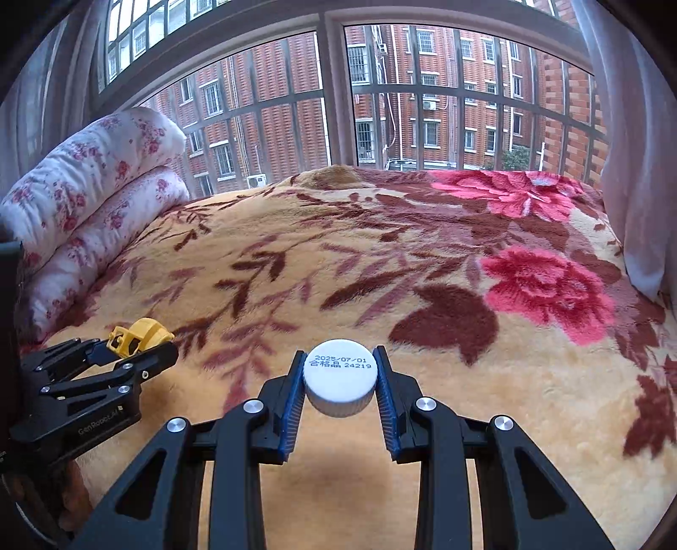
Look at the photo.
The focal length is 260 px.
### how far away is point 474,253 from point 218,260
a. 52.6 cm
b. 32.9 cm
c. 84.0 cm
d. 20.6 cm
b

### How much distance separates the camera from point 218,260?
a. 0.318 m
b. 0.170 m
a

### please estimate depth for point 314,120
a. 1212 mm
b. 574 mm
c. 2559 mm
b

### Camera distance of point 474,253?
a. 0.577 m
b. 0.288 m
b

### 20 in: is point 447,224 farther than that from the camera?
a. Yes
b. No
b

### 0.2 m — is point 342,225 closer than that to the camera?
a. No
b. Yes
a

